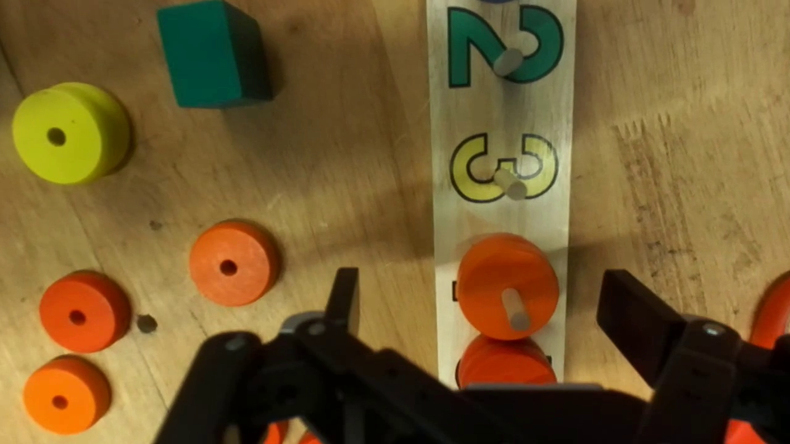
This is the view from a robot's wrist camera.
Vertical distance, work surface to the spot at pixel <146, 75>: 0 cm
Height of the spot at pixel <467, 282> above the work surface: 3 cm
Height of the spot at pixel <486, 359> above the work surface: 3 cm
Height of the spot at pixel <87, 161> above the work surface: 2 cm
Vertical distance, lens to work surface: 19 cm
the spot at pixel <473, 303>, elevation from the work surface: 3 cm
